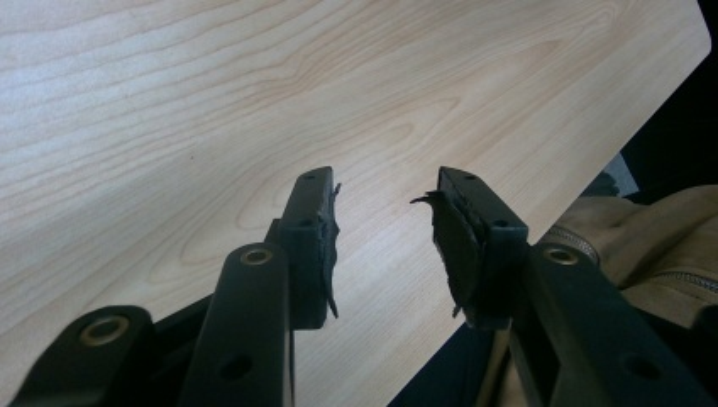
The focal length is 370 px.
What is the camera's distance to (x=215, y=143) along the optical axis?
7.08 inches

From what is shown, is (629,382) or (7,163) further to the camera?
(7,163)

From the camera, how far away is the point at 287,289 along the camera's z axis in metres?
0.07

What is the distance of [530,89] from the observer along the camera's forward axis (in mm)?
300

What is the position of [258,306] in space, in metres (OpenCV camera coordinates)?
(-0.017, 0.017, 0.062)

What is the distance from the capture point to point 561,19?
332mm

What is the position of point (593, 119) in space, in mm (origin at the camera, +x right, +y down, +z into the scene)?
(218, -78, 340)

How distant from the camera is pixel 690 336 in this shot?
0.206ft

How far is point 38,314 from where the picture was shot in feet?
0.47

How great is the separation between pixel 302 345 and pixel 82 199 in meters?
0.12

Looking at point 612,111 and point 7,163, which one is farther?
point 612,111

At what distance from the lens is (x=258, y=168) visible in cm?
18.8

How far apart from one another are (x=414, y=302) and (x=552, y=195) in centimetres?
15.9

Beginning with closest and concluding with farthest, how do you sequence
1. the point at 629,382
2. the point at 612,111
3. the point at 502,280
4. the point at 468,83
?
the point at 629,382 < the point at 502,280 < the point at 468,83 < the point at 612,111

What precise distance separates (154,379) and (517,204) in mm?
267

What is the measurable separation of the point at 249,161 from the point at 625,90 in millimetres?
389

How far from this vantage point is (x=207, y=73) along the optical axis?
181 millimetres

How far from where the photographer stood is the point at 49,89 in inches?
5.95

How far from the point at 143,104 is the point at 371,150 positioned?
0.394 ft

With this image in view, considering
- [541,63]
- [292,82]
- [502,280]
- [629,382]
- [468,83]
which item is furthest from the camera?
[541,63]

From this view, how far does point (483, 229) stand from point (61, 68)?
0.18m

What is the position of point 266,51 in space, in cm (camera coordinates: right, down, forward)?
(-5.0, -8.2, 19.7)

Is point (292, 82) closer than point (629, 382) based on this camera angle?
No
